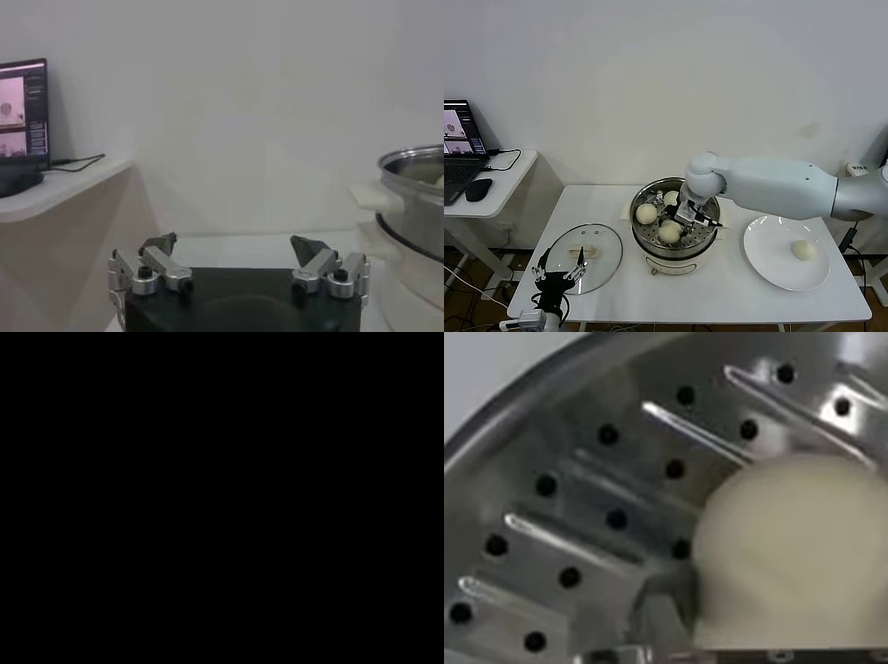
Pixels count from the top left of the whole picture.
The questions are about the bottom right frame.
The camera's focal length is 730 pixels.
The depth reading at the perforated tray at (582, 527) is 9 inches.
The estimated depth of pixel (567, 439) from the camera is 9 inches.
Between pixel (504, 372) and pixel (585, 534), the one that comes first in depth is pixel (585, 534).
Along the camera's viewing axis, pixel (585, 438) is 9 inches out.
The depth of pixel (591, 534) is 9 inches.
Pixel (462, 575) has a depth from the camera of 9 inches.
